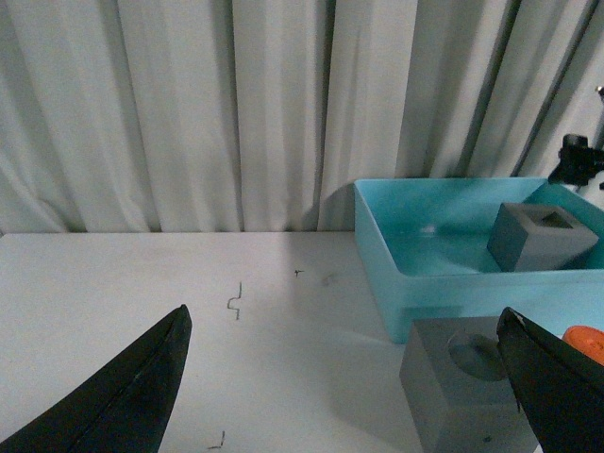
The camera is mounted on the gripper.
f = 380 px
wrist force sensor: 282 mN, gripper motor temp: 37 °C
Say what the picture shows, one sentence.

Two dark gripper fingers frame a light table, with a teal tray holding a grey block on the right and another grey block with a round dark area on its face in front of it, next to an orange round object.

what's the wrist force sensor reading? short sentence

The wrist force sensor reads 282 mN.

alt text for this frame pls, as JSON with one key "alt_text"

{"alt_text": "Wrist camera view of a pale tabletop with a teal open tray, grey blocks and an orange round object, between two black gripper fingers"}

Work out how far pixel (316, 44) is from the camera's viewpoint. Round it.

~47 centimetres.

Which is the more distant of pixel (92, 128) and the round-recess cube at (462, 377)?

Pixel (92, 128).

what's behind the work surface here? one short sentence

A pale grey pleated curtain hangs behind it.

